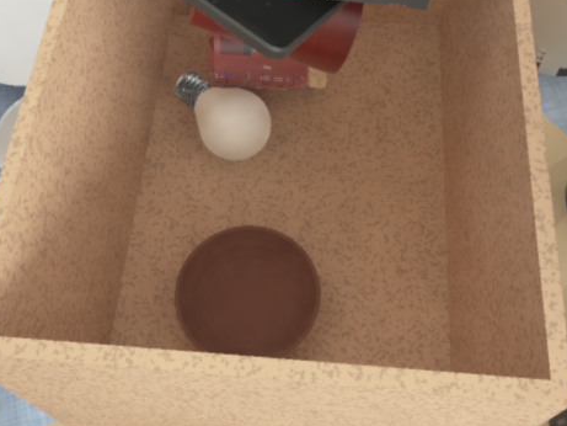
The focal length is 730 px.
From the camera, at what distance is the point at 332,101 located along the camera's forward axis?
623mm

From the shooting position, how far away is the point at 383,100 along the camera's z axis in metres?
0.62

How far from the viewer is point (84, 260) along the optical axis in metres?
0.46

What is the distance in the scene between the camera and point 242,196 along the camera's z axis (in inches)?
23.07

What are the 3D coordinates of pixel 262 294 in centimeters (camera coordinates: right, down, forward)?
(-1.6, 6.0, 54.7)

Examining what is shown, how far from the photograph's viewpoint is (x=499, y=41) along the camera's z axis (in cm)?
41.7

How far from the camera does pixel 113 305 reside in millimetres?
540

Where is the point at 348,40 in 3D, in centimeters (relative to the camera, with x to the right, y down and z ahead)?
(4.4, -11.8, 49.3)

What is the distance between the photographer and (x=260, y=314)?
0.54m

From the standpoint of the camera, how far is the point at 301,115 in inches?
24.31

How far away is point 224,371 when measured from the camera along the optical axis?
309 millimetres
